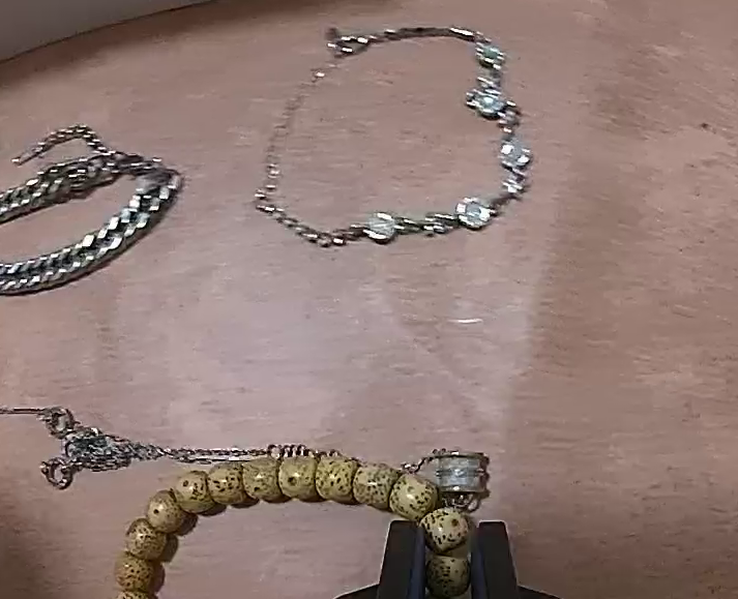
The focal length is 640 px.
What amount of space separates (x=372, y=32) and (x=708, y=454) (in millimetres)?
140

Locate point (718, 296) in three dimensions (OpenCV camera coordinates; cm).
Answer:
(8.3, -0.3, 13.7)

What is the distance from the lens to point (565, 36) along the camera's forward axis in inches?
6.34

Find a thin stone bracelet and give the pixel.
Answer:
(409, 142)

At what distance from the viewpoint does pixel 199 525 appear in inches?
5.42

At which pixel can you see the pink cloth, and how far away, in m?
(636, 297), 0.139 m

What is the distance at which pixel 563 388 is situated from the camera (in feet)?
0.444

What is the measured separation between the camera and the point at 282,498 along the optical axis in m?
0.137

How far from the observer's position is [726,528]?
0.397 ft

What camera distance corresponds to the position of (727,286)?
137 mm

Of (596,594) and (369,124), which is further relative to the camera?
(369,124)

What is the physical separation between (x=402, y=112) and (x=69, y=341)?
10.4 centimetres

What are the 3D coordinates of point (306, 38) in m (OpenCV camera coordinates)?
(-0.019, -0.074, 0.171)

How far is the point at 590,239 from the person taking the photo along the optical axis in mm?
144

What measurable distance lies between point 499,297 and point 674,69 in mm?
85

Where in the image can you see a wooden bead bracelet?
[243, 483]

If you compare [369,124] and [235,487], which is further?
[369,124]

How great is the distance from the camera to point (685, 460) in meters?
0.127

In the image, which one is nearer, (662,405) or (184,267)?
(662,405)

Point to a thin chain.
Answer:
[88,452]
